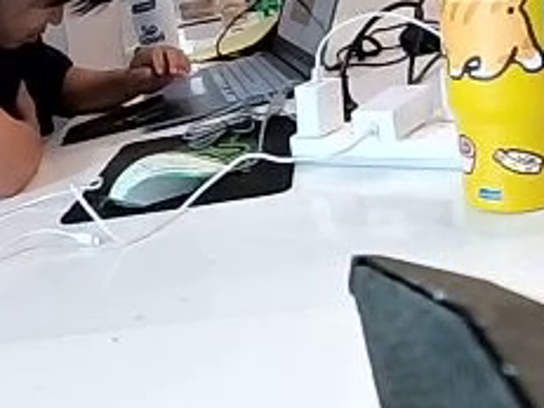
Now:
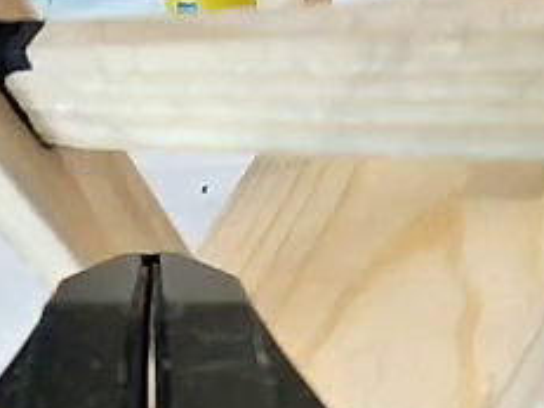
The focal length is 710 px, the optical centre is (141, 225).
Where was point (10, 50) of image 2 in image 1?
moved
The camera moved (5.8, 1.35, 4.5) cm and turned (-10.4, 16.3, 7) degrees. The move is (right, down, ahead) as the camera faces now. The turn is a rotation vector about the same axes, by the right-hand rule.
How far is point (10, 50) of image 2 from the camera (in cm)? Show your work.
Match in image 1: it moved, so can't triangulate
Depth by eye: about 11.8 cm
